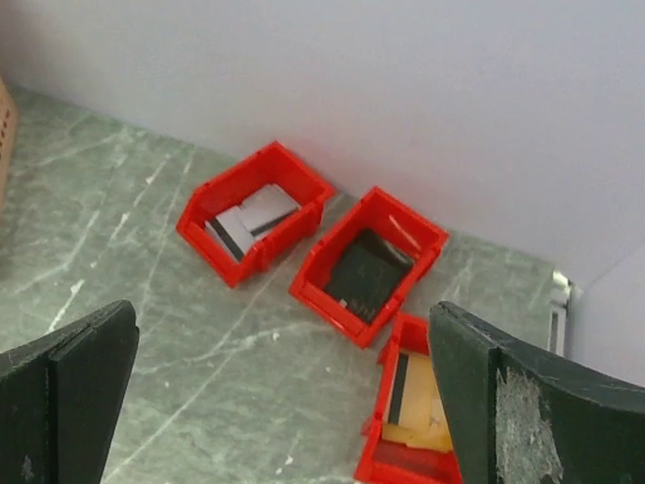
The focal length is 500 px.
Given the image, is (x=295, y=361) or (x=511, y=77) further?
(x=295, y=361)

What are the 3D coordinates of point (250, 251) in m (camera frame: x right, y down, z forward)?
(-0.087, 0.011, 0.593)

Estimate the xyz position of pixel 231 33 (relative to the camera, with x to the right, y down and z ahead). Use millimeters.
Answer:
(-108, -247, 581)

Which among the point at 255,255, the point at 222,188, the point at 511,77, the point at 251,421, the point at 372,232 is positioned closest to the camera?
the point at 511,77

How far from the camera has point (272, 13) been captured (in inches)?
21.33

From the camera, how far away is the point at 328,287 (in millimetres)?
646

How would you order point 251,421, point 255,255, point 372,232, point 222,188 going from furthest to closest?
1. point 372,232
2. point 222,188
3. point 255,255
4. point 251,421

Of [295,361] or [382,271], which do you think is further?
[382,271]

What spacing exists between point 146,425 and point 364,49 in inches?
18.91

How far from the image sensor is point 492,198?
66.0cm

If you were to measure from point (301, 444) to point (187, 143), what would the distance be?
0.480 meters

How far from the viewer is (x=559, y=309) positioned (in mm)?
702

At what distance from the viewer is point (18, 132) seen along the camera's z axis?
0.739m

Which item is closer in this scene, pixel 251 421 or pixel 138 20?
pixel 251 421

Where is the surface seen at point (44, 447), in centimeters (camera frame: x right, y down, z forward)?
(-4.9, 3.6, 8.4)

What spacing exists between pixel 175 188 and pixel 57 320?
0.802 ft

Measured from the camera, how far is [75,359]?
0.314ft

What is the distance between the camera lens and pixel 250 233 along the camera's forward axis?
0.677 m

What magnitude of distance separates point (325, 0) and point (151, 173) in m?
0.369

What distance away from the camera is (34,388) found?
0.083m

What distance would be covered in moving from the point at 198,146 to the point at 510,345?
726 mm

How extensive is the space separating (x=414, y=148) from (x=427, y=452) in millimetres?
365

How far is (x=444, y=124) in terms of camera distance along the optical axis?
58.9 centimetres
